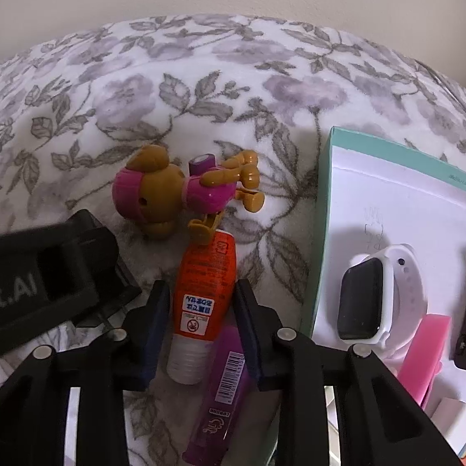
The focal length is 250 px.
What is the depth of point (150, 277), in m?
0.137
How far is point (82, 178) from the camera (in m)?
0.172
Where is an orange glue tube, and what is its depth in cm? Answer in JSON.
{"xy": [208, 268], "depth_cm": 11.4}
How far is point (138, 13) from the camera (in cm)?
28.7
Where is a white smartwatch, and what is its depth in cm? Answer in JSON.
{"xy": [381, 292], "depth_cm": 8.3}
